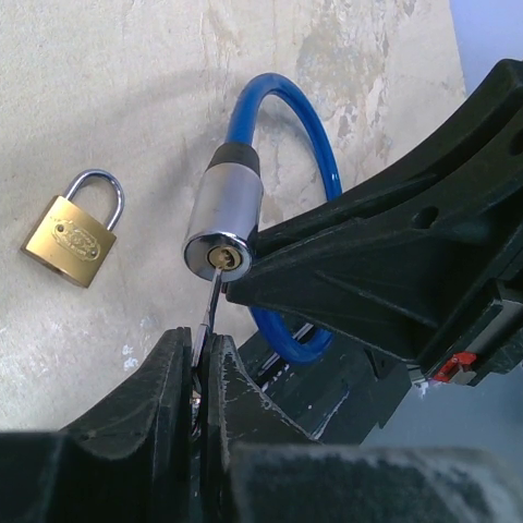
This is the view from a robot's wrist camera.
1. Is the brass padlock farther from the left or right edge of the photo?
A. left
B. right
B.
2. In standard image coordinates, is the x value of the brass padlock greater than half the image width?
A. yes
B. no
B.
